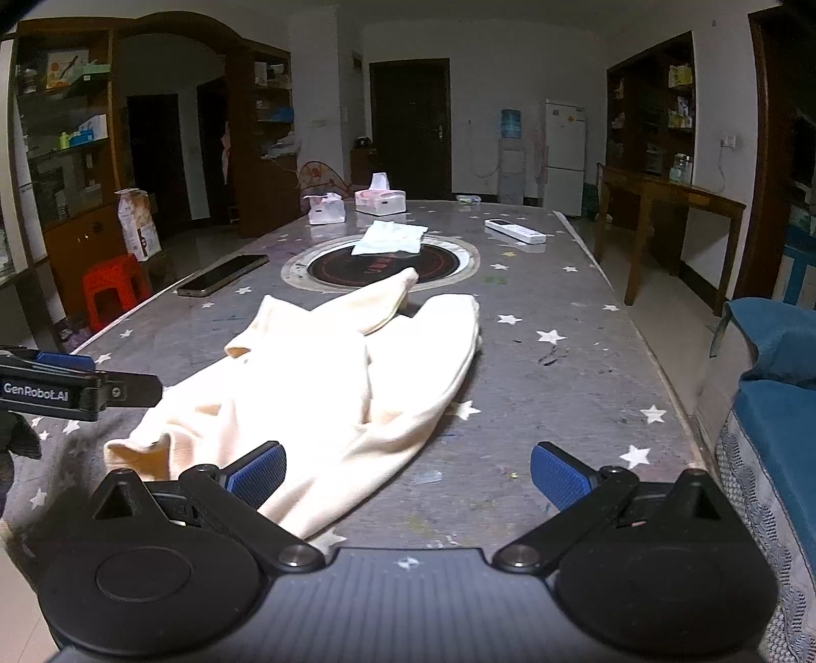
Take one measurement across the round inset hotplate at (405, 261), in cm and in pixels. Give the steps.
True size ≈ 30.6 cm
Opposite edges: (284, 266), (478, 259)
Size in the image = √((478 − 284)² + (266 − 259)²) = 194 px
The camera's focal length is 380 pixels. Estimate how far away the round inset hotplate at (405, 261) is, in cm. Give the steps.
Depth = focal length × true size / size in the image = 380 × 30.6 / 194 = 59.9 cm
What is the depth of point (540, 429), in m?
0.248
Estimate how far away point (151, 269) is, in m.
1.842
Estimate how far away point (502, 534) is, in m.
0.180
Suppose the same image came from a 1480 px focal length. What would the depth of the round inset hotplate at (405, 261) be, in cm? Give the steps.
Depth = focal length × true size / size in the image = 1480 × 30.6 / 194 = 233.4 cm
